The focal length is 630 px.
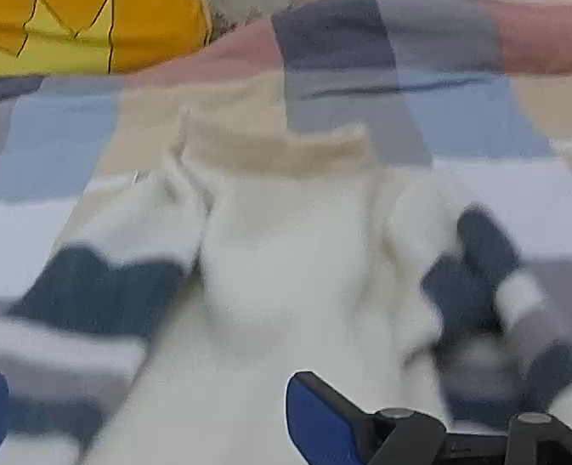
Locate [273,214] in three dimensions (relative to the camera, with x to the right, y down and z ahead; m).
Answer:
(-0.012, -0.017, 0.607)

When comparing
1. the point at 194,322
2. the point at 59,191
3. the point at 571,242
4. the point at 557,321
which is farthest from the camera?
the point at 59,191

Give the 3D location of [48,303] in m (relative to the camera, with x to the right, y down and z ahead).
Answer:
(-0.201, 0.062, 0.509)

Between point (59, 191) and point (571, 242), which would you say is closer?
point (571, 242)

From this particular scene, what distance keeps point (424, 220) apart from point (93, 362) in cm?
29.9

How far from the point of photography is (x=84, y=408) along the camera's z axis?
0.417 m

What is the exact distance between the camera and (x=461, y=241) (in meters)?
0.499

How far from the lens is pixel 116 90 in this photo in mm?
964

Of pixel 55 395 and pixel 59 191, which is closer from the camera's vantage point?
pixel 55 395

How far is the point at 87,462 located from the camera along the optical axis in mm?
388

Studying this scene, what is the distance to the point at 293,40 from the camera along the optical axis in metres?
0.966

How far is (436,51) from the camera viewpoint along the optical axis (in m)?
0.924

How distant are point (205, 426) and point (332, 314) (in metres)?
0.131

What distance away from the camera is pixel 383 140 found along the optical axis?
2.540 feet

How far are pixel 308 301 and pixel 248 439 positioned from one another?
0.448ft

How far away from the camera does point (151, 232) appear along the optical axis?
0.599 meters

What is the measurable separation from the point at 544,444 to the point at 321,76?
87.6 cm

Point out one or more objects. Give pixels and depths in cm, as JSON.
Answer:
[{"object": "striped sleeve", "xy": [87, 303], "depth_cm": 51.2}]
